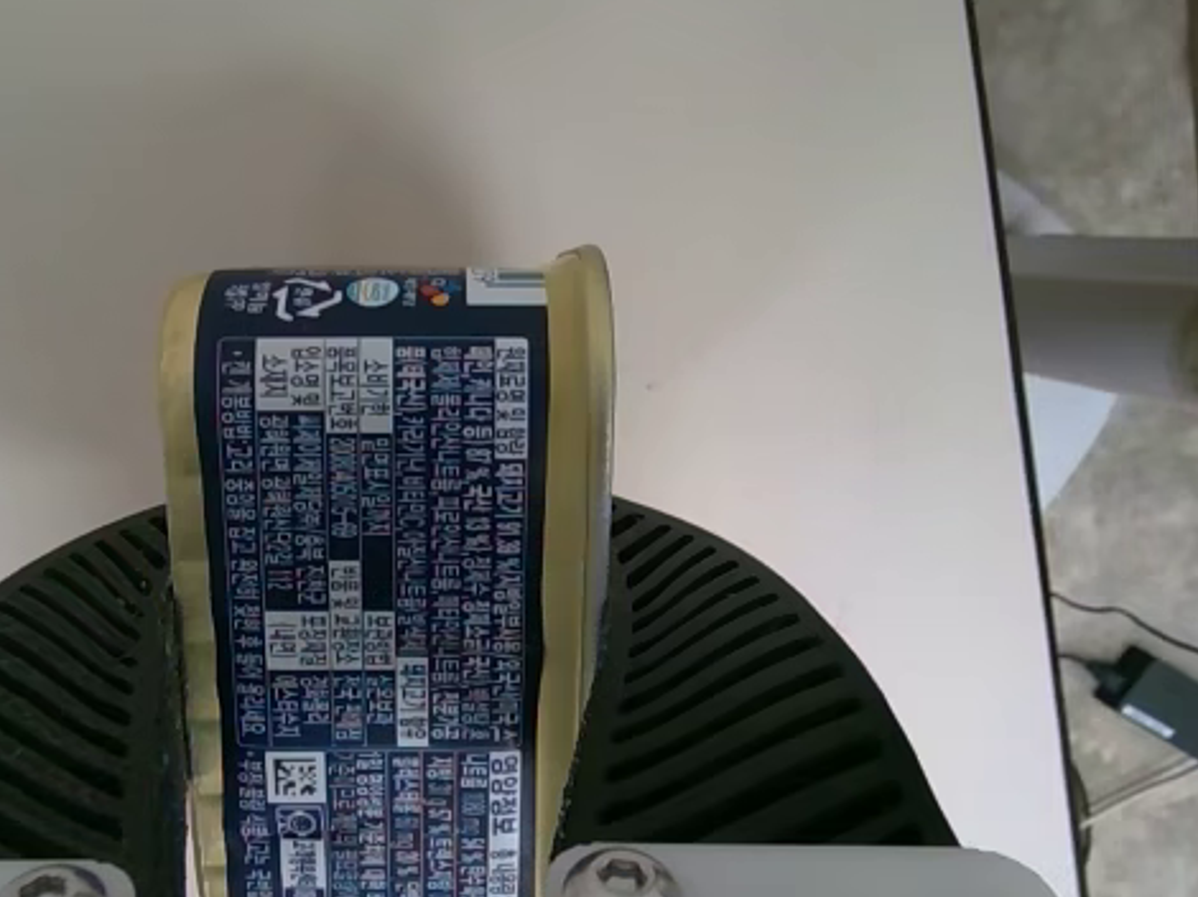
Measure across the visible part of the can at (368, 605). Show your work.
Actual size: about 4.5 cm
Edges: (179, 605), (602, 605)
Size in the image = 602 - 179 = 423 px
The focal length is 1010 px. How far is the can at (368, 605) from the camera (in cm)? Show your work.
Depth = focal length * actual size / size in the image = 1010 * 4.5 / 423 = 10.7 cm
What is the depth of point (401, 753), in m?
0.112
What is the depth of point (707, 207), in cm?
17.7
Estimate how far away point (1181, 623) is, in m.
1.118
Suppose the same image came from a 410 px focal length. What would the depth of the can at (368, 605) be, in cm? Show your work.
Depth = focal length * actual size / size in the image = 410 * 4.5 / 423 = 4.4 cm
